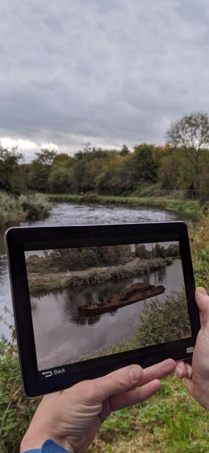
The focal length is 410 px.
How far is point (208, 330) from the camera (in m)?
0.60
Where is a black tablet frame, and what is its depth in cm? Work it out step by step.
Pixel: (89, 239)
Edges: (17, 331), (189, 248)
Apparent span = √((189 − 17)² + (331 − 248)²) = 191 px
Physical span ≈ 24.5 cm
Distance from the camera = focal length × physical span ÷ apparent span = 410 × 24.5 ÷ 191 = 52.6 cm
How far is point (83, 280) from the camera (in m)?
0.55
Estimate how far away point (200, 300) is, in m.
0.61
